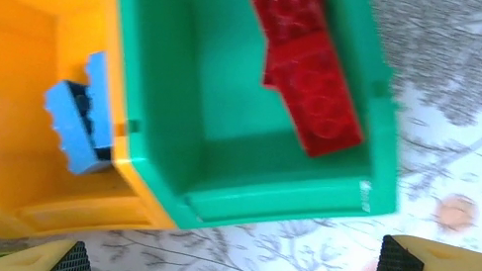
(1) Could you check if the green bin @ column 157, row 69 is to the left or right of the blue lego @ column 79, row 124 in this image?
Solution: right
(2) To get the green bin @ column 157, row 69 onto the blue lego @ column 79, row 124, is the required image direction down or up?
Solution: down
